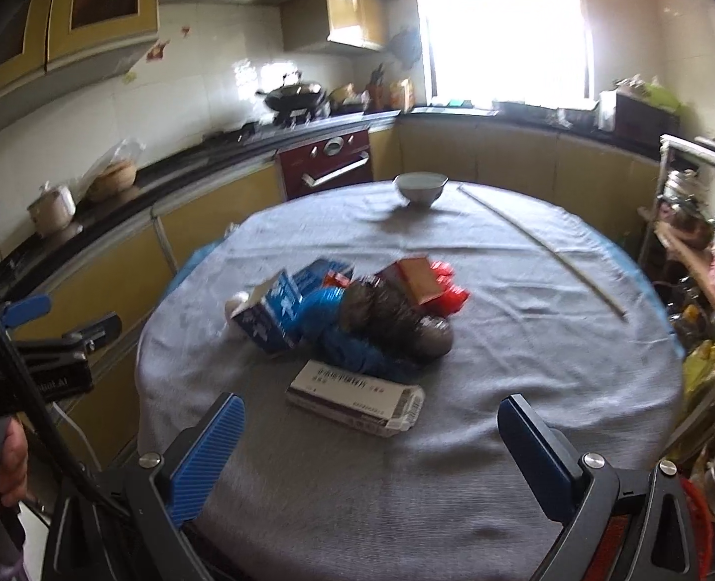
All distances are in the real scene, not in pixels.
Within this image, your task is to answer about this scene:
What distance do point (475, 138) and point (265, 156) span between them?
3.620 ft

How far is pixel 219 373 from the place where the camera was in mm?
318

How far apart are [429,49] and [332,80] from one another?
729 mm

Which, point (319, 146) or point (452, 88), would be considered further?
point (452, 88)

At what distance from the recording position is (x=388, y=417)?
0.239 m

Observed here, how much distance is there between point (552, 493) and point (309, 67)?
2111mm

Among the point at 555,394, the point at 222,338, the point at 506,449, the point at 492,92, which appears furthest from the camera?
the point at 492,92

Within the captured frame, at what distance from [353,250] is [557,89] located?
2.026 metres

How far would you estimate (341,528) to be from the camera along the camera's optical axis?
17.5 centimetres

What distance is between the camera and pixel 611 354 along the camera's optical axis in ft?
0.838

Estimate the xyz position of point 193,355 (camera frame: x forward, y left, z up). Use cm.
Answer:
(34.7, 21.2, -8.1)

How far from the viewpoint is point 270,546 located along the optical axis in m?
0.163

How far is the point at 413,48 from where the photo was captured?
159.9 centimetres

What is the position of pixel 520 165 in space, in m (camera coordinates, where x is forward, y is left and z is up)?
(1.302, -0.817, 0.648)

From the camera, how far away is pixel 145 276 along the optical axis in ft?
1.896

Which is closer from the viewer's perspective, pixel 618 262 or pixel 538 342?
pixel 538 342

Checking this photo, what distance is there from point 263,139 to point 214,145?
0.274m

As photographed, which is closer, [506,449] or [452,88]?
[506,449]

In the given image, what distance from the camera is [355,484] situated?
20.5cm

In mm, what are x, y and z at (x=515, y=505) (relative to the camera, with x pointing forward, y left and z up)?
(165, -118, -161)

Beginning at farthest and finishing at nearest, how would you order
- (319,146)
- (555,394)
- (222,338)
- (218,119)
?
(218,119)
(319,146)
(222,338)
(555,394)

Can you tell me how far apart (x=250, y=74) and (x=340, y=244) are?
1.332 meters

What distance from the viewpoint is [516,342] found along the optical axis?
0.299m
